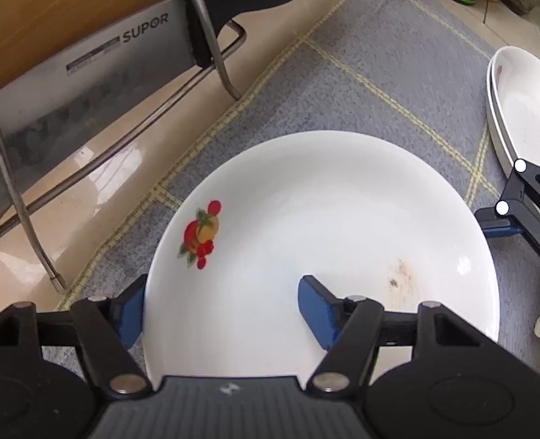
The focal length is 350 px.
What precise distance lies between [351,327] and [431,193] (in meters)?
0.104

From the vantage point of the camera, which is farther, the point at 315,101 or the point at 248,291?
the point at 315,101

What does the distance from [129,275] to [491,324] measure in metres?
0.188

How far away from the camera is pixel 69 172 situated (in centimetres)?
16.5

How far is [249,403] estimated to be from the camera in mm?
58

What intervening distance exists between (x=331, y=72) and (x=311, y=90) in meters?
0.024

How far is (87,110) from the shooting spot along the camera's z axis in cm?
11.2

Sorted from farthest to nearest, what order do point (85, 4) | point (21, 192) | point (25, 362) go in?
1. point (21, 192)
2. point (85, 4)
3. point (25, 362)

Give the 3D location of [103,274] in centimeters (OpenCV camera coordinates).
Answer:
(-8.2, 2.8, 15.6)

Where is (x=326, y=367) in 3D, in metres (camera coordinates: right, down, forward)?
(0.013, 0.032, 0.069)

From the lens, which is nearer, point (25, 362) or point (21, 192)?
point (25, 362)

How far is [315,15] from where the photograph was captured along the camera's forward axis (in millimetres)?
233

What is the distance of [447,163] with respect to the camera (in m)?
0.214

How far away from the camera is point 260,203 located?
0.156 m

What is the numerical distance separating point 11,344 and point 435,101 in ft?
0.923

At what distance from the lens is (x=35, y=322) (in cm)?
7.3

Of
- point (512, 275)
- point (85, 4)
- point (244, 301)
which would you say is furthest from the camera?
point (512, 275)

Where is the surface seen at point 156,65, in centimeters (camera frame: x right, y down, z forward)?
(-4.6, -6.5, 12.8)

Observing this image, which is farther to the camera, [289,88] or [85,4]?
[289,88]

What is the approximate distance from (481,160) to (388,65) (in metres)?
0.100

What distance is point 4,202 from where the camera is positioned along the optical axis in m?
0.102

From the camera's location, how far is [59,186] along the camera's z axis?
13.1 centimetres

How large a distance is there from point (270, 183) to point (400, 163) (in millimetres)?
65
